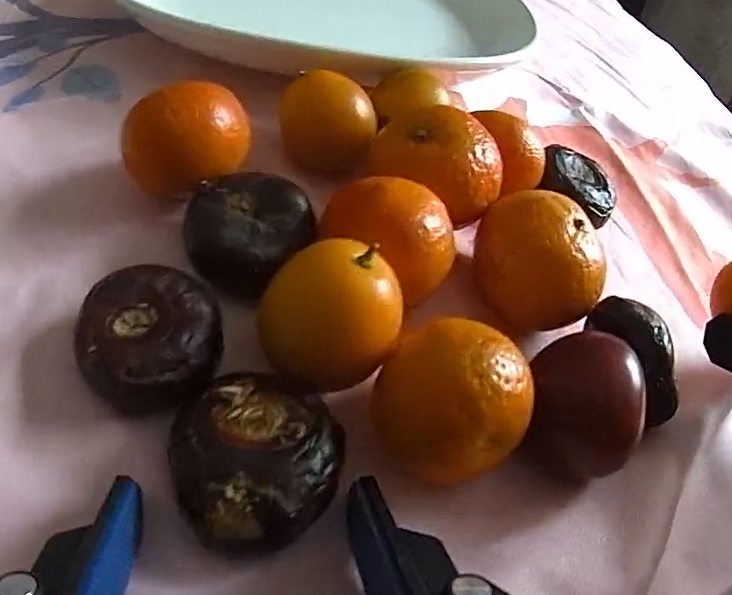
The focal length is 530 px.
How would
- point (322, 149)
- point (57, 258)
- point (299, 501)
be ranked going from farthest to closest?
point (322, 149), point (57, 258), point (299, 501)

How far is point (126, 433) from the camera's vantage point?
12.0 centimetres

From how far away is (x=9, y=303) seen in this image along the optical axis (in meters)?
0.133

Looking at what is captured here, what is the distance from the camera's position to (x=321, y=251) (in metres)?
0.124

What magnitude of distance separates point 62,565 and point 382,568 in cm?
5.6

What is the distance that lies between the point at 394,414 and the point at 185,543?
2.25 inches

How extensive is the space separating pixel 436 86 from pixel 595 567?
175mm

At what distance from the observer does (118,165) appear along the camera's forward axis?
175 millimetres

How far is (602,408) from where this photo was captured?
0.400 feet

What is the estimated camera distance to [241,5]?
0.263m

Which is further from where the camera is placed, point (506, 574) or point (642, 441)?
point (642, 441)

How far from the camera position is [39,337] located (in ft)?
0.426

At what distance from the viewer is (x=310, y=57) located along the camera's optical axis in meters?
0.193

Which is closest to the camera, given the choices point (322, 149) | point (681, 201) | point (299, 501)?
point (299, 501)

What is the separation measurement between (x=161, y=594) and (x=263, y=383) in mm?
55

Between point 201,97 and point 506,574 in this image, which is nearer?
point 506,574

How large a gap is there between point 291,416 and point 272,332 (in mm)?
21

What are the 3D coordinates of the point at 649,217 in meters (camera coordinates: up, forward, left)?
(0.042, 0.236, -0.144)

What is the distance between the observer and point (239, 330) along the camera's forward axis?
14.5 cm

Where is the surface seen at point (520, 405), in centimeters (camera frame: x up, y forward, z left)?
(-2.4, 11.8, -3.7)

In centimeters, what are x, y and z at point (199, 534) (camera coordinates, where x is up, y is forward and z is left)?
(-5.1, 10.1, 3.4)

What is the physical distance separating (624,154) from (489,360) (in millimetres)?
211
